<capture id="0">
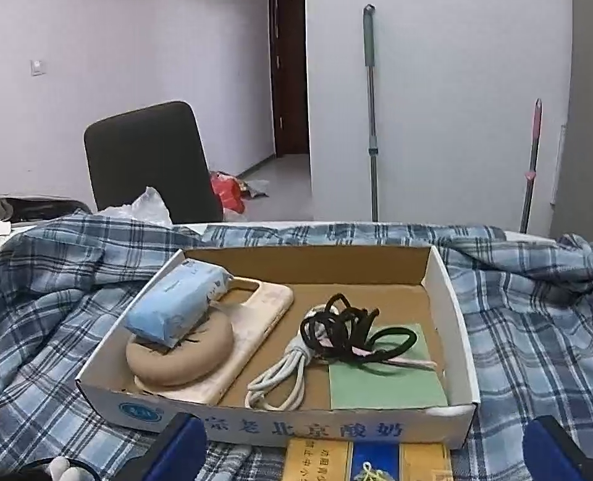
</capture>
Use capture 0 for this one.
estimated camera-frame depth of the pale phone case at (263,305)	31.1 cm
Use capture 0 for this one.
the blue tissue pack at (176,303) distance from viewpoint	24.6 cm
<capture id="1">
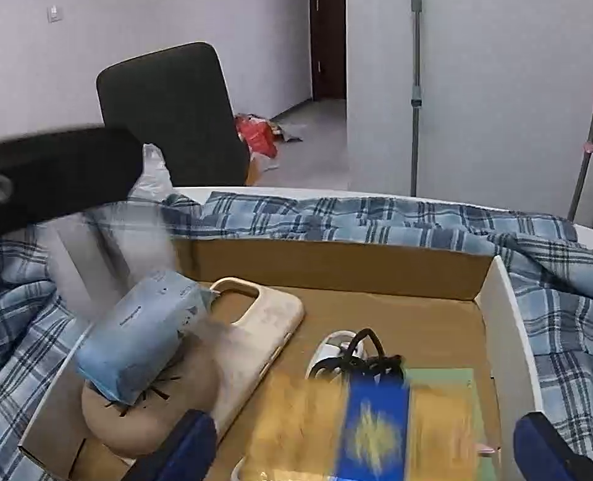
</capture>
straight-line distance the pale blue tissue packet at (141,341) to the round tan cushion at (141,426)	4.2 cm
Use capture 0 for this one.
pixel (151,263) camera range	39.3 cm
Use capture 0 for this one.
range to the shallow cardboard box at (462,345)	20.1 cm
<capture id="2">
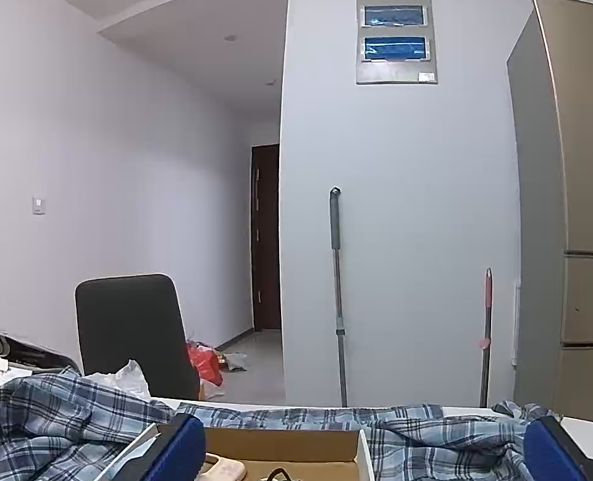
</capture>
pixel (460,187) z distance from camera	135.2 cm
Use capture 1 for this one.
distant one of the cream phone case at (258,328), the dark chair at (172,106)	the dark chair
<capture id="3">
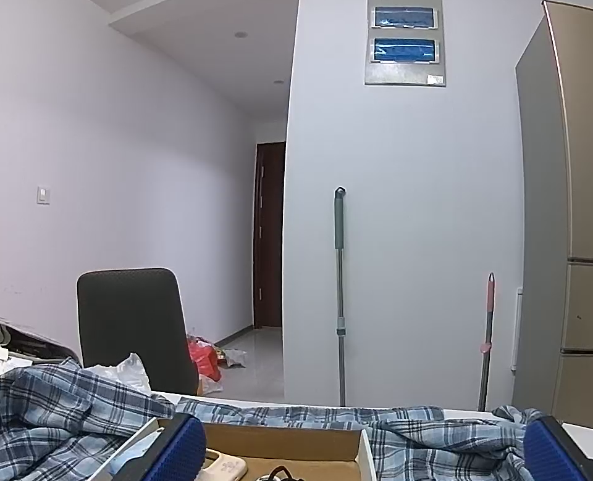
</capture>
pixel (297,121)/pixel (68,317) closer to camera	pixel (297,121)
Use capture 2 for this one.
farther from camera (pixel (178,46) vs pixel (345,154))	pixel (178,46)
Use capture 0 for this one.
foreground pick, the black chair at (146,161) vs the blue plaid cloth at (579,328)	the blue plaid cloth
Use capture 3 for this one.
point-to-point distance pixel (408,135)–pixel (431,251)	47.2 cm
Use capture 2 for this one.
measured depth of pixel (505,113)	130.5 cm
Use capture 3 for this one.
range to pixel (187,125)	308.0 cm
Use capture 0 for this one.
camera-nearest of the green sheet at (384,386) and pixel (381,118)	the green sheet at (384,386)
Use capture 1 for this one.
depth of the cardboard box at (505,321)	18.2 cm
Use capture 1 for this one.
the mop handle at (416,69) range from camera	112.0 cm
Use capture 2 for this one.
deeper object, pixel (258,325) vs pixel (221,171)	pixel (258,325)
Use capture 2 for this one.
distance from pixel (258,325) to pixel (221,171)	183.4 cm
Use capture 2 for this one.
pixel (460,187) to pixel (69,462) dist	143.5 cm
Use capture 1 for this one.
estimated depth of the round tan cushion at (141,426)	15.6 cm
